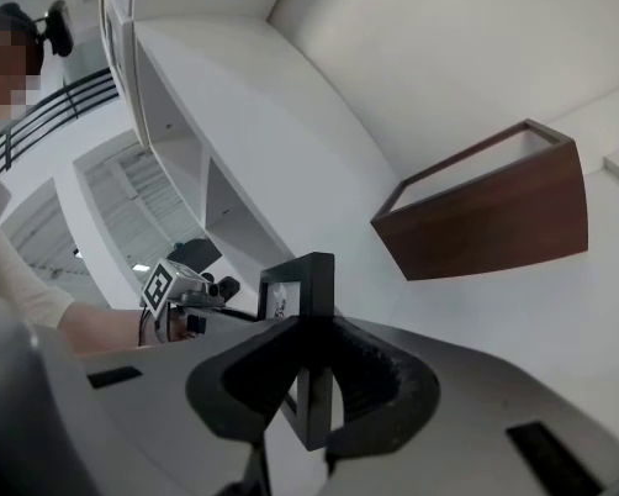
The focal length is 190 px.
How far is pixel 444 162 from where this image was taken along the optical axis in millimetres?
204

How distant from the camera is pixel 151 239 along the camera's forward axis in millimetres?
3328

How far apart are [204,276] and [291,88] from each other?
66.4 cm

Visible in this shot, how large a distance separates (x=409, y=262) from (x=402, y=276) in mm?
28

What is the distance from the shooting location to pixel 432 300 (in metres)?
0.176

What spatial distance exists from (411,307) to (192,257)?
2.352 ft

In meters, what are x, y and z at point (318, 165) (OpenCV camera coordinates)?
(0.009, -0.087, 0.185)

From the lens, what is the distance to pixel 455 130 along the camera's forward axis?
0.180 meters

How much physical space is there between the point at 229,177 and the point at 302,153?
80mm

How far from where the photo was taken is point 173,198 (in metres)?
3.042

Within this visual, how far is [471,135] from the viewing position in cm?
16.9

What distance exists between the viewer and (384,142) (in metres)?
0.261

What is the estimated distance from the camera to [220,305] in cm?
27.5

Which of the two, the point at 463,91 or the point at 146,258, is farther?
the point at 146,258

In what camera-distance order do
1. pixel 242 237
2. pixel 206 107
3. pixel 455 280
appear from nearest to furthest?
1. pixel 206 107
2. pixel 455 280
3. pixel 242 237

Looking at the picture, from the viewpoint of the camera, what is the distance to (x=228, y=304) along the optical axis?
2.218ft

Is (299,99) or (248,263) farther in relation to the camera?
(248,263)

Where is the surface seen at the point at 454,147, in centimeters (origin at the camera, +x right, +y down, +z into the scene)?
(20.3, -13.6, 19.5)

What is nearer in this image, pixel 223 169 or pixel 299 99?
pixel 223 169

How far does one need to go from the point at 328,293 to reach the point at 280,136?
15.5 centimetres

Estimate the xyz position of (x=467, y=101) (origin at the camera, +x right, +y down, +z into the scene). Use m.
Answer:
(0.200, -0.179, 0.146)

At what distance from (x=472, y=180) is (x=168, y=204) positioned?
4.183 meters

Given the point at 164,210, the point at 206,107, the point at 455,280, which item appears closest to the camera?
the point at 206,107
